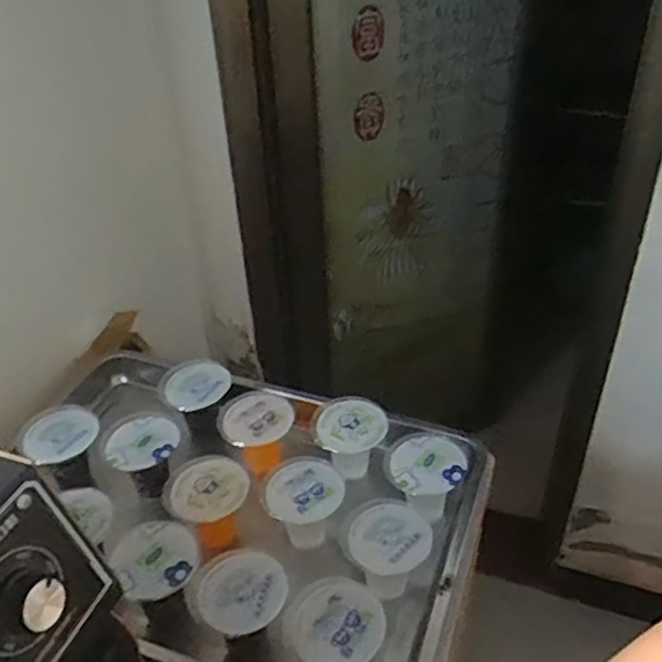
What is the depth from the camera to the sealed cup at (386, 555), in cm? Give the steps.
Edges: (418, 512), (368, 586)
Real span across the view ≈ 9.6 cm
Apparent span = √((418 − 368)² + (586 − 512)²) = 89 px
Focal length ≈ 690 px
Depth = focal length × real span ÷ apparent span = 690 × 9.6 ÷ 89 = 74.4 cm
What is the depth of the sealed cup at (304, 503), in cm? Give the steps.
Edges: (304, 457), (304, 550)
Real span across the view ≈ 10.8 cm
Apparent span = 550 − 457 = 93 px
Depth = focal length × real span ÷ apparent span = 690 × 10.8 ÷ 93 = 80.1 cm
